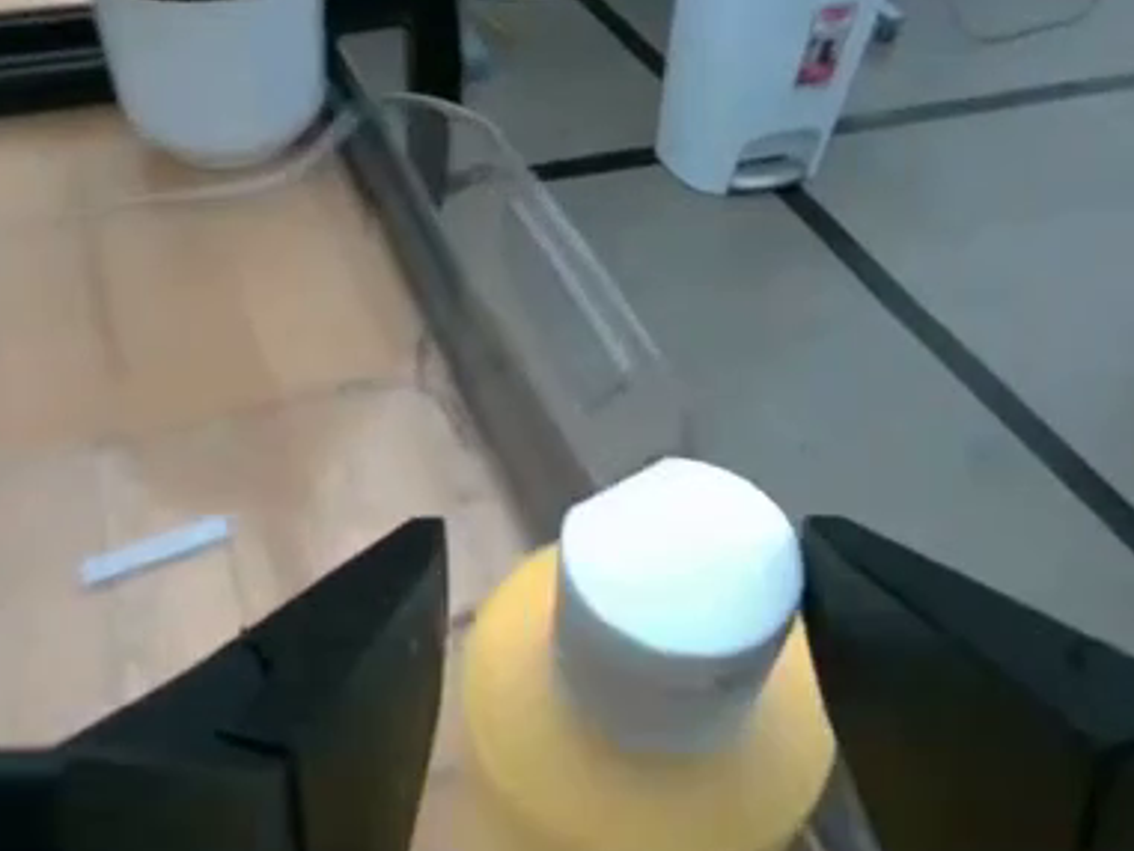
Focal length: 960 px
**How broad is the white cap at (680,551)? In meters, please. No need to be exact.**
about 0.02 meters

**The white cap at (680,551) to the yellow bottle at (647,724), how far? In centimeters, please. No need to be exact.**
about 2 centimeters

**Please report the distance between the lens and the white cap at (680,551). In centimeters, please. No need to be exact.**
about 10 centimeters

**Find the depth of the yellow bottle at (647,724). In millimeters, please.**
about 101 millimeters

